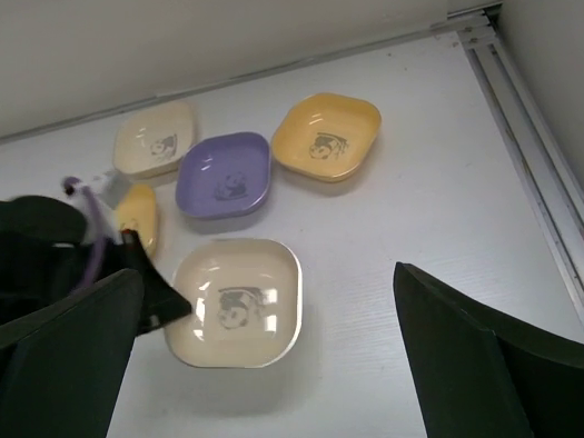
Along the camera's viewing axis, the plate near x=259, y=321 is 0.478 m out.
Measured in 3D, the distance from the plate near x=259, y=321 to pixel x=261, y=421 is 0.110 m.
With pixel x=261, y=421 set to zero depth, pixel x=305, y=252 sits at 0.094 m.
The depth of pixel x=128, y=8 is 0.682 m.
Pixel x=231, y=53 is at a depth of 0.770 m.
